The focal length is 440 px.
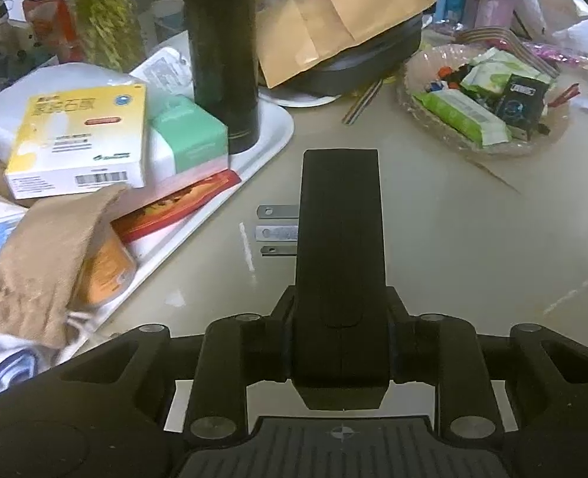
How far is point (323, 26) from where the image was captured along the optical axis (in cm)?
42.5

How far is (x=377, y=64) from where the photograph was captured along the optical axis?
474 mm

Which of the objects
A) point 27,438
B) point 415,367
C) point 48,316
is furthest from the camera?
point 48,316

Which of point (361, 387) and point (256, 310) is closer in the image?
point (361, 387)

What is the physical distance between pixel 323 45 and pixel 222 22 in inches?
4.80

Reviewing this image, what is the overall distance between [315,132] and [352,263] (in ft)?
1.202

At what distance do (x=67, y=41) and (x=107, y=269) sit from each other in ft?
1.788

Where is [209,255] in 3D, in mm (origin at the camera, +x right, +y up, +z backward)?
(-70, -14, -356)

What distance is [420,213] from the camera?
1.258 feet

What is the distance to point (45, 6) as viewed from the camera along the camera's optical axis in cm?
59.8

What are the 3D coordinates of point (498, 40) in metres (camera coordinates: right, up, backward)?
(0.288, 0.280, -0.529)

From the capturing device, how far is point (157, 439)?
61mm

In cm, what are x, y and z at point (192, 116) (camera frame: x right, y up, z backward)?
(-9.4, 10.9, -38.2)

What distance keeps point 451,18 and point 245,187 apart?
0.513 meters

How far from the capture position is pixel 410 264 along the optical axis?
34.5cm

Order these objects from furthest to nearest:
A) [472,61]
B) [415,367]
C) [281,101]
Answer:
[472,61] > [281,101] > [415,367]

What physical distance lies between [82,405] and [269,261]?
0.285 meters

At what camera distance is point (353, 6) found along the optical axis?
0.432m

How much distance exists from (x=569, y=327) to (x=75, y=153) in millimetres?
403

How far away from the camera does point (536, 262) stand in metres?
0.340

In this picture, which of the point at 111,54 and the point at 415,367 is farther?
the point at 111,54

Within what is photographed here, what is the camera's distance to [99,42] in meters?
0.390

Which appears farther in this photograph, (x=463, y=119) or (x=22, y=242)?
(x=463, y=119)
